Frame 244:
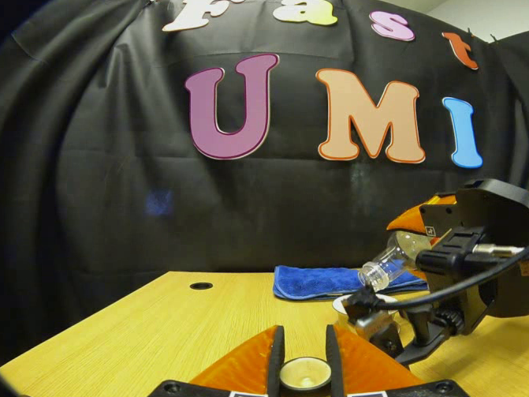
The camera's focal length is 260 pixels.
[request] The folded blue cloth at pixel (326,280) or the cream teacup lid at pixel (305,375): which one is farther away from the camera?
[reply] The folded blue cloth
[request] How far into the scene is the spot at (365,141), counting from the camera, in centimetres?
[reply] ~61.3cm
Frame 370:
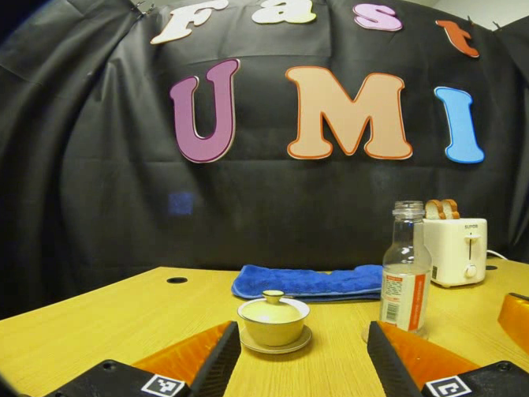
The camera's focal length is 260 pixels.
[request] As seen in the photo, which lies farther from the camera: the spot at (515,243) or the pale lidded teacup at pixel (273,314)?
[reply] The spot at (515,243)
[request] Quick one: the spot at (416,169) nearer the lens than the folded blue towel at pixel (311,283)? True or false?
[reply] False
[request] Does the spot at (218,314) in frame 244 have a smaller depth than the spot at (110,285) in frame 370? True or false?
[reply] True
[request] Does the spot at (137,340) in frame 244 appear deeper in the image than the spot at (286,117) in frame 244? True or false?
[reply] False
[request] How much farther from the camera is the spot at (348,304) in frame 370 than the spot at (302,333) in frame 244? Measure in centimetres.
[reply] 9.0cm
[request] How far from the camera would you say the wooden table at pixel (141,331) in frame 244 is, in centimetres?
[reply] ~28.4cm
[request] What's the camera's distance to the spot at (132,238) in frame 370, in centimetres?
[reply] ~70.6cm
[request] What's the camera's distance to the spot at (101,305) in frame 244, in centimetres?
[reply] ~55.7cm
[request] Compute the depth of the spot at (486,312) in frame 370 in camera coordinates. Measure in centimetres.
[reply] ~23.7cm
